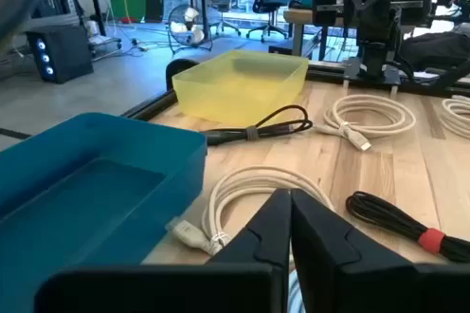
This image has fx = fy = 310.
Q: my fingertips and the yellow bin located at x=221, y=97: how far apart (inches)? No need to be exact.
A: 17
